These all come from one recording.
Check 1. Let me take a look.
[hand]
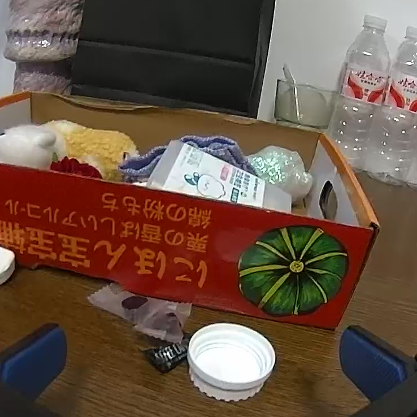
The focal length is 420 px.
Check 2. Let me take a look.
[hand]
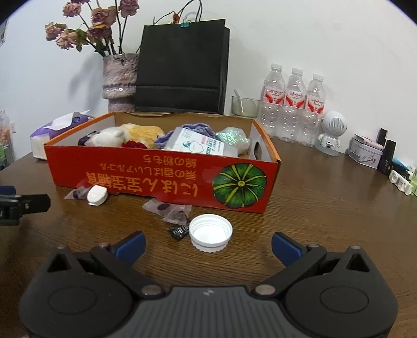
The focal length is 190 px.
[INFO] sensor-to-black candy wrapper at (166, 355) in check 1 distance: 19.4 centimetres
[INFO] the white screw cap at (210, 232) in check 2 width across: 4.0 centimetres
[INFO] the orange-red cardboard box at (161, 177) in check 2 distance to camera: 21.3 centimetres
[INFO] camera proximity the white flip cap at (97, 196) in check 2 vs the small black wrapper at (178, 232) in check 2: the small black wrapper
